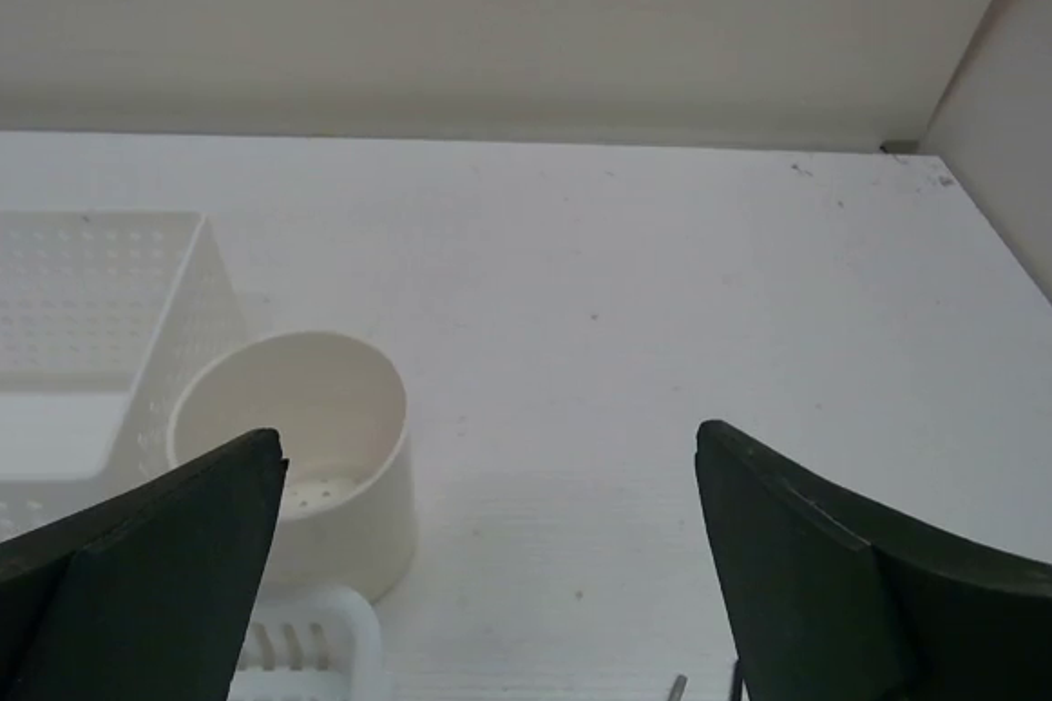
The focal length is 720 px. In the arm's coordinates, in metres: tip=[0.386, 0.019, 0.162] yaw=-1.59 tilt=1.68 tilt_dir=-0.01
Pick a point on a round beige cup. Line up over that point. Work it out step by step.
Round beige cup: pixel (326, 388)
Where the gripper would land: (488, 696)
Error right in the picture ≈ -0.063 m
Error up in the picture ≈ 0.088 m
Picture right, in the arm's axes = (cos(yaw), sin(yaw)) = (cos(-1.59), sin(-1.59)) = (-0.019, -1.000)
Picture up, in the arm's axes = (-sin(yaw), cos(yaw)) = (1.000, -0.019)
Move = error right × picture right + error up × picture up = -0.063 × (-0.019, -1.000) + 0.088 × (1.000, -0.019) = (0.089, 0.061) m
Goal = tip + move = (0.386, 0.019) + (0.089, 0.061) = (0.475, 0.080) m
Distance to move = √(0.089² + 0.061²) = 0.108 m
Lined up before moving (within 0.02 m)? 0.108 ≥ 0.02, so no
